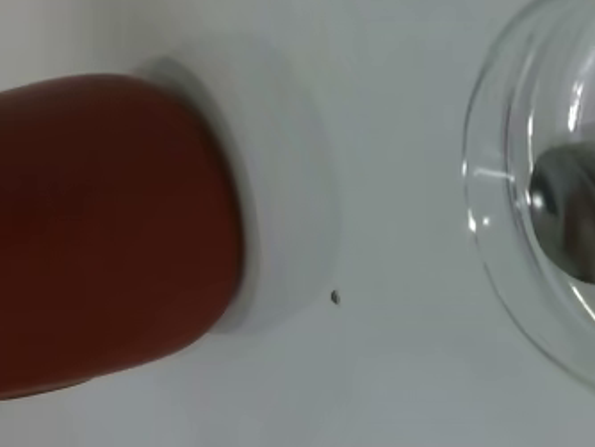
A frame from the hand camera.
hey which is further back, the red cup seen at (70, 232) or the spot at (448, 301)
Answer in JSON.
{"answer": "red cup seen at (70, 232)"}
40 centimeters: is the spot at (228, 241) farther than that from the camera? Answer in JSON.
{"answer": false}
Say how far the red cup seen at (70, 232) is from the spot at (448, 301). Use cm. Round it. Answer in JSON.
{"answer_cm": 11}
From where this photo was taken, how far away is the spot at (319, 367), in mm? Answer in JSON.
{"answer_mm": 319}
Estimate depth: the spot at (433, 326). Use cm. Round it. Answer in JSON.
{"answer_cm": 27}
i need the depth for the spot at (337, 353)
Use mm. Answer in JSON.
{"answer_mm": 308}
